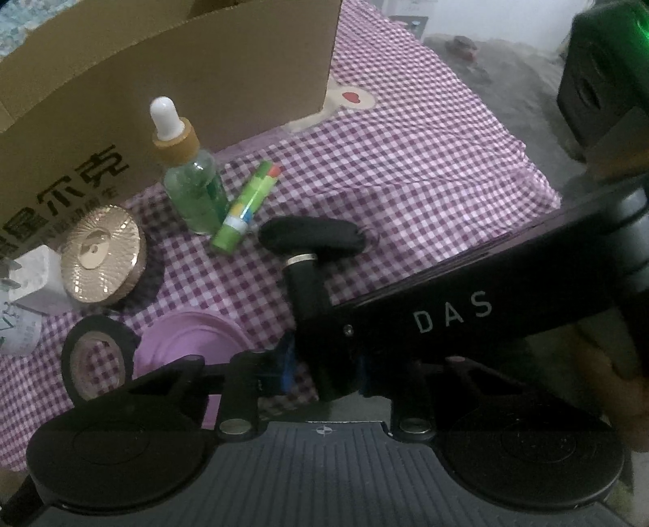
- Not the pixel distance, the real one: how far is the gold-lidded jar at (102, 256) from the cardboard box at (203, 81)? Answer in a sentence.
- Taking depth into account, the gold-lidded jar at (102, 256) and the cardboard box at (203, 81) are 10.8cm apart.
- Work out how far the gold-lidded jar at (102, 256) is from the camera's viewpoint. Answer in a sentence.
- The depth of the gold-lidded jar at (102, 256) is 12.5cm.
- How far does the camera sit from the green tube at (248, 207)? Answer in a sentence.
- The distance between the lens and the green tube at (248, 207) is 17.2cm.
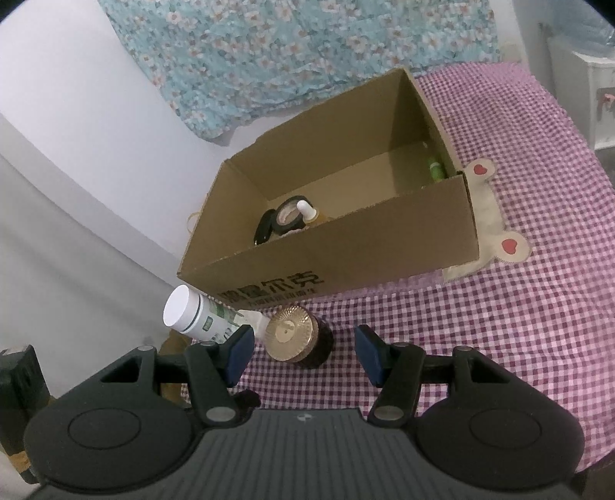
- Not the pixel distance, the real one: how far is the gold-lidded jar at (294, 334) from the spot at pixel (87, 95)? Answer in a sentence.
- Taking depth into account, the gold-lidded jar at (294, 334) and the spot at pixel (87, 95) are 103.8cm apart.
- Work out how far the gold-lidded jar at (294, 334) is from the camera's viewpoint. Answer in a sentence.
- The depth of the gold-lidded jar at (294, 334) is 25.3cm.
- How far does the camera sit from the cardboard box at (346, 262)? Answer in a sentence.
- The distance between the lens and the cardboard box at (346, 262) is 26.6cm.
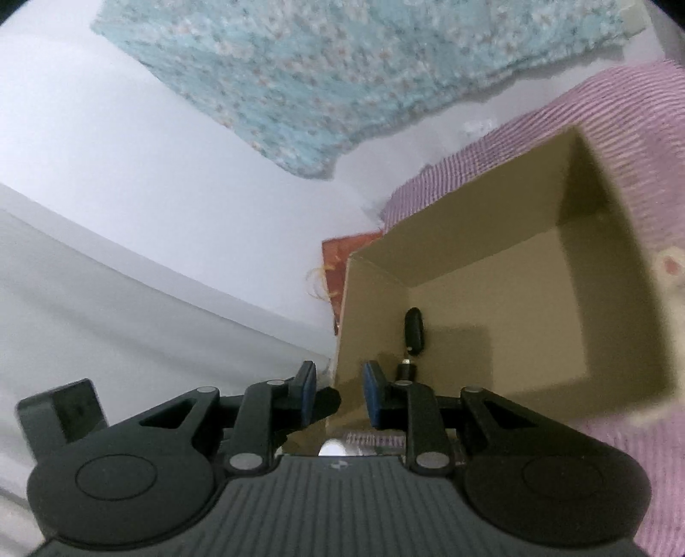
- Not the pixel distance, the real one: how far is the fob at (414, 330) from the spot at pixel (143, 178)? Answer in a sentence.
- Taking depth into account, the fob at (414, 330) and the spot at pixel (143, 178) are 86.8cm apart.
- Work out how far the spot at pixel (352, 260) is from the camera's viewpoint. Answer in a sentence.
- The depth of the spot at pixel (352, 260) is 37.9cm.
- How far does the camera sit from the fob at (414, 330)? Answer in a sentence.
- The distance between the lens and the fob at (414, 330) is 38.8cm.
